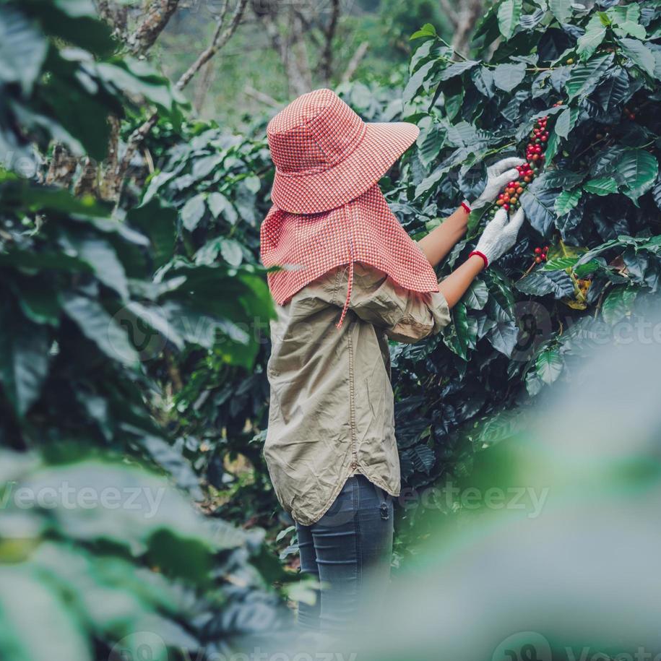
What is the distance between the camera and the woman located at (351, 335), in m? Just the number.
2.41
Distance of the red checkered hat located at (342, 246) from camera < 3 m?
yes
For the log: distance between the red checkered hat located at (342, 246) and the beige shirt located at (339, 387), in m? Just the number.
0.29
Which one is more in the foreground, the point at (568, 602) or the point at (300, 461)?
point at (568, 602)
